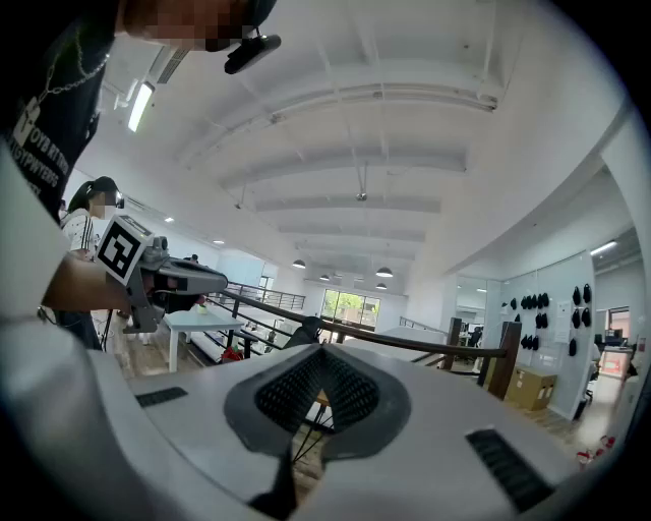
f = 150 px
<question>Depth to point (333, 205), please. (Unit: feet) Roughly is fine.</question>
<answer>13 feet</answer>
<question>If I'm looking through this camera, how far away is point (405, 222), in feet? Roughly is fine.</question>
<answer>13 feet</answer>
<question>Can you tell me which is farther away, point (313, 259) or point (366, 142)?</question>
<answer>Point (313, 259)</answer>
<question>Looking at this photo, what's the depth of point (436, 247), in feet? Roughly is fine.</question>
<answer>10 feet</answer>
